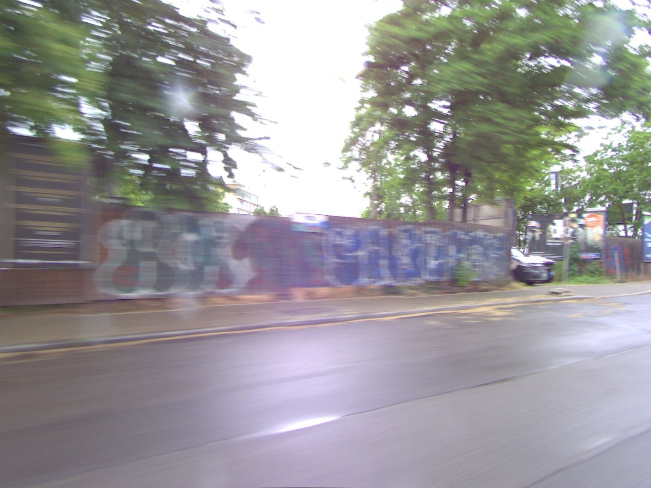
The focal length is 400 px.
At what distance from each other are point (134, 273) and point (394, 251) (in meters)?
8.00

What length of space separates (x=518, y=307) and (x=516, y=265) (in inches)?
363

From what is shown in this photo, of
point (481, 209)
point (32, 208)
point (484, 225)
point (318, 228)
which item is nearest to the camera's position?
point (32, 208)

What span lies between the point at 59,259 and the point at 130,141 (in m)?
2.98

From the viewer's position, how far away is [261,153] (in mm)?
11125

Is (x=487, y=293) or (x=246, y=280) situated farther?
(x=487, y=293)

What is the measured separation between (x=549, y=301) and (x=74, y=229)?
39.5ft

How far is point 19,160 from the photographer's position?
7712 millimetres

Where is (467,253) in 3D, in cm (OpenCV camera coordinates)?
(531, 36, 1534)

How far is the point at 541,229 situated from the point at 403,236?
14.0m

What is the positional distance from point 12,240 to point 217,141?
15.4 ft

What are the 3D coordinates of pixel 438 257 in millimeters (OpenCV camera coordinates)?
(3984, 457, 14423)

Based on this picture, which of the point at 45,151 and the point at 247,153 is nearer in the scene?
the point at 45,151

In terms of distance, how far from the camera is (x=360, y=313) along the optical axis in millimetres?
8420

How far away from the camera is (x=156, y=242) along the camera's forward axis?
9.23 metres

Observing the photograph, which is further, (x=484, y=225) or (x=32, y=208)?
(x=484, y=225)

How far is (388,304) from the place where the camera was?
32.1 feet

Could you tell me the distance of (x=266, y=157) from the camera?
11492 mm

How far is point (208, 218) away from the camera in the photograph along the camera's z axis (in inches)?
391

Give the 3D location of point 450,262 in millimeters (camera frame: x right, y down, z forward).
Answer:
(4497, 647, 14764)

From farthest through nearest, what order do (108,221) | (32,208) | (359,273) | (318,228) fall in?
(359,273)
(318,228)
(108,221)
(32,208)

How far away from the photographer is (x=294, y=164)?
10.9m

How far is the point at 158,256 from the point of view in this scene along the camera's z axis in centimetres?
930
